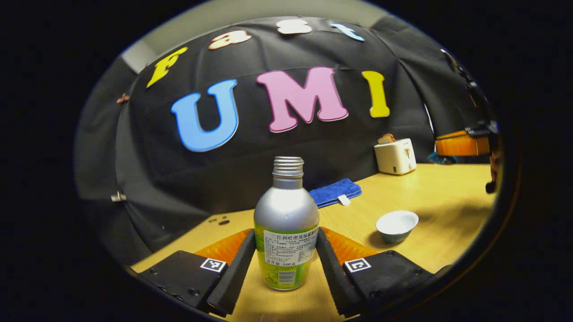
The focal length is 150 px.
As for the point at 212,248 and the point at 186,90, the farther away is the point at 186,90.
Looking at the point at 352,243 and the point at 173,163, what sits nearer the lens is the point at 352,243.
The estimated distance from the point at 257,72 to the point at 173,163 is 587 mm.
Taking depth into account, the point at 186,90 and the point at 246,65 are 317 mm apart.
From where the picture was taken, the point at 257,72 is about 480 mm away.
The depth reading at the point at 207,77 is 470 mm.
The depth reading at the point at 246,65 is 474 mm.
